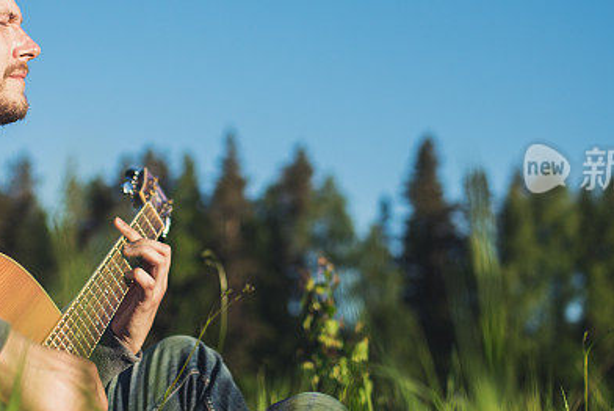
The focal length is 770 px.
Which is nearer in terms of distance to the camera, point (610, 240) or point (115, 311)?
point (115, 311)

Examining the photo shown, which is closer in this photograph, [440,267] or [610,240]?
[440,267]

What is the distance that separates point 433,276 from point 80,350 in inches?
1328

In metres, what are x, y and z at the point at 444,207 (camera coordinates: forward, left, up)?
(36.66, -6.30, -0.08)

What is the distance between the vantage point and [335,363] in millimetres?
4138

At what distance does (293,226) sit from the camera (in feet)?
136

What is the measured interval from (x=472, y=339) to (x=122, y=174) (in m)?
1.91

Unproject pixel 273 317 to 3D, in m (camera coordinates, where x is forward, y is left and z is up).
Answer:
(38.65, 1.73, -5.54)

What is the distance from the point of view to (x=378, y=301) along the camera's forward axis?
52.9 inches

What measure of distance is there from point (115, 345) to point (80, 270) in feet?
5.29

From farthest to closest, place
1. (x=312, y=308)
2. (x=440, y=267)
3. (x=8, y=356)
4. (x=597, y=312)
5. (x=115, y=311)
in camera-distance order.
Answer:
(x=597, y=312) → (x=312, y=308) → (x=115, y=311) → (x=8, y=356) → (x=440, y=267)

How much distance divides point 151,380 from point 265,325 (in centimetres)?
3498

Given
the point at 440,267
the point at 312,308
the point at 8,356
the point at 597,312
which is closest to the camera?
the point at 440,267

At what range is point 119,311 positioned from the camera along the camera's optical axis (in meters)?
2.73

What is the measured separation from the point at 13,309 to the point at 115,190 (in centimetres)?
92

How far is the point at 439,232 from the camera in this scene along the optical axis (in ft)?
110

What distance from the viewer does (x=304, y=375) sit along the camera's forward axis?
414cm

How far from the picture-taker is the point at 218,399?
269 centimetres

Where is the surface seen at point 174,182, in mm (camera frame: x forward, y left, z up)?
(40763, 7094, 1213)

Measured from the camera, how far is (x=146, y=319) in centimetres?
267

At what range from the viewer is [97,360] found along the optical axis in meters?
2.63

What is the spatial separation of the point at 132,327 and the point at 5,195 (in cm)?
3972
